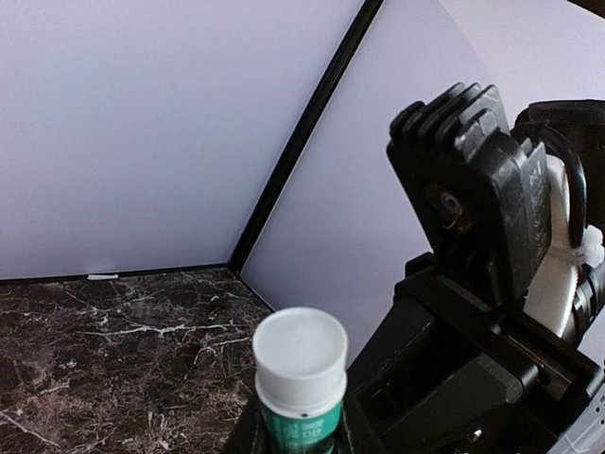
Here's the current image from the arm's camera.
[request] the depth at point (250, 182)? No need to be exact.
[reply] 74cm
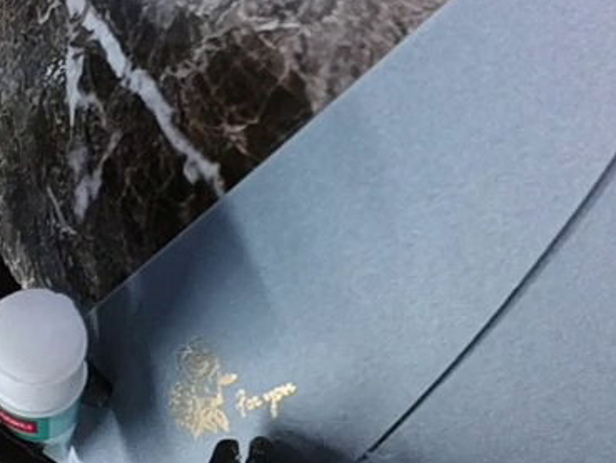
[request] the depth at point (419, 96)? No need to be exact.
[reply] 8cm
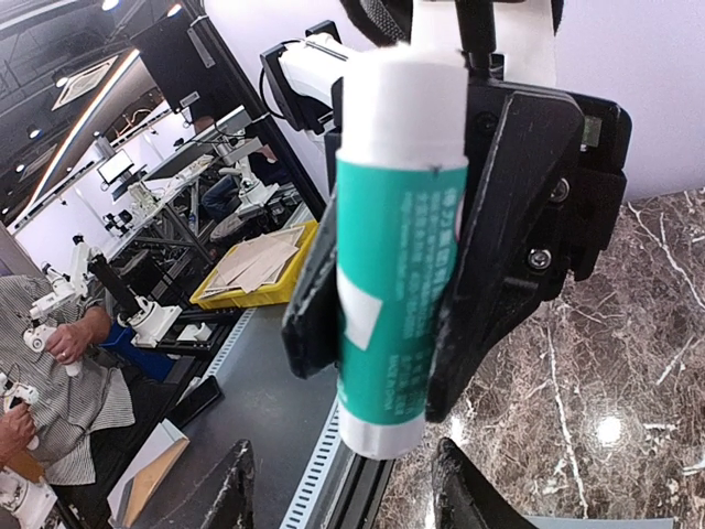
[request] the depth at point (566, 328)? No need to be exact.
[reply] 44cm
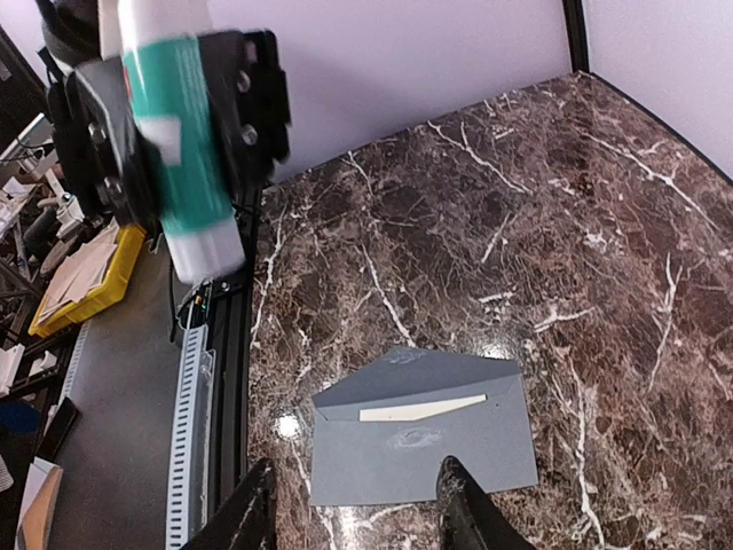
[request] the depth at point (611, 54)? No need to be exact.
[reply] 55cm
